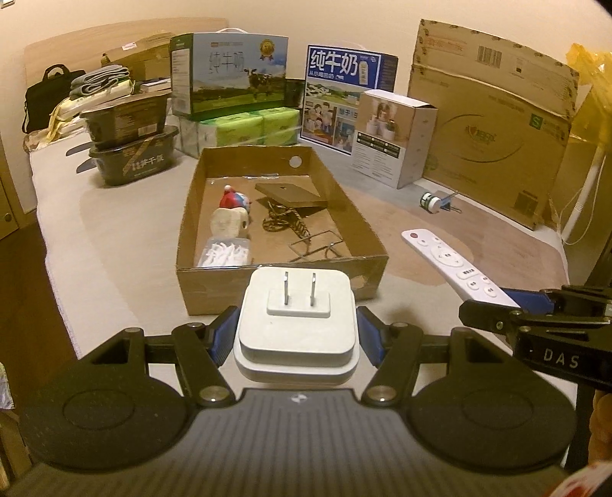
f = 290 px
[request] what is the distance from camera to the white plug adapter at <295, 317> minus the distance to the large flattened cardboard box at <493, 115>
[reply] -32.9 cm.
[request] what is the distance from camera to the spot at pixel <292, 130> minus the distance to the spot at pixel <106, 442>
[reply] 65.8 cm.
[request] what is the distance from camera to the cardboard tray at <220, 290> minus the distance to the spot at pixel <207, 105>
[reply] -28.4 cm.
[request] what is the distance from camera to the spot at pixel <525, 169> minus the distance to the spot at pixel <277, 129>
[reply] -19.4 cm.
